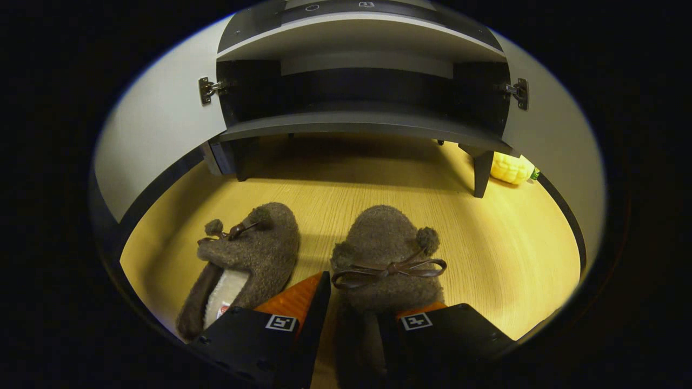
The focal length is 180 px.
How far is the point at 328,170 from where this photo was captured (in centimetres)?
34.2

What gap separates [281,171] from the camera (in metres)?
0.35

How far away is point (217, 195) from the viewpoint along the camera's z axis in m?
0.31

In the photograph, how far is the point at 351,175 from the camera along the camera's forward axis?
0.33 m

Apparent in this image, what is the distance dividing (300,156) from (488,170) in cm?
40.3

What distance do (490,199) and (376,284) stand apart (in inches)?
11.80

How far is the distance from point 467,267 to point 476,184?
0.568ft

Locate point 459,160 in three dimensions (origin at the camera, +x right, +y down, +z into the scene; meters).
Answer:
(0.288, -0.110, 0.361)

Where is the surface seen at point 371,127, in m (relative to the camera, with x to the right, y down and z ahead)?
(0.031, -0.103, 0.200)

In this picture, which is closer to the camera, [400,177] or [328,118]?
[328,118]

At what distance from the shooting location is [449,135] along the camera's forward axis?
185 mm

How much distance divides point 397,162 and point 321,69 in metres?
0.39

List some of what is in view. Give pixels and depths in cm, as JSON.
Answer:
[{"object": "open shoe cabinet", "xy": [362, 127], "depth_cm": 20.1}]

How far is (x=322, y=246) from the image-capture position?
0.668ft

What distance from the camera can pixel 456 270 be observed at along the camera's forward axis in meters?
0.16

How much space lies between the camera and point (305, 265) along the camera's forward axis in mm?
181

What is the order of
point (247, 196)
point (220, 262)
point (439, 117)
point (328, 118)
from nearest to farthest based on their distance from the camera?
point (220, 262) → point (328, 118) → point (439, 117) → point (247, 196)

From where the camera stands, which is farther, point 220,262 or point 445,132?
point 445,132
